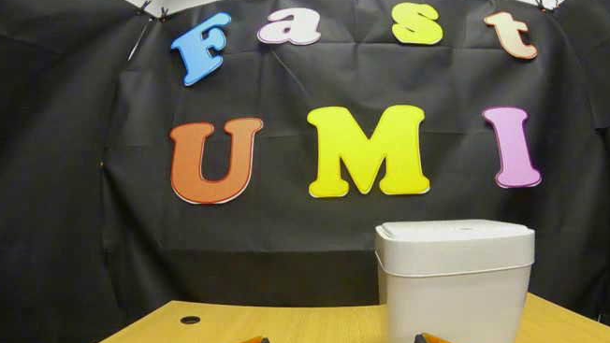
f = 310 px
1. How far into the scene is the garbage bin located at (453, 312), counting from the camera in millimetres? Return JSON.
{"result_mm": 244}
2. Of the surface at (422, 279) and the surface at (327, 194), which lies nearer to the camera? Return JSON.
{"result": "surface at (422, 279)"}
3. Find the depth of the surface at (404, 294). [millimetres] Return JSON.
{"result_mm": 260}
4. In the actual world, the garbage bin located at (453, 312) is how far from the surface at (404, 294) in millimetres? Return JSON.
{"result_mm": 59}
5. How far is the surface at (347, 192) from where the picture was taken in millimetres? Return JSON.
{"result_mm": 792}
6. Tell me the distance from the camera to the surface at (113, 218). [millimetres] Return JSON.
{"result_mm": 793}
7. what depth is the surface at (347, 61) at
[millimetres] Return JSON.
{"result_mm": 891}
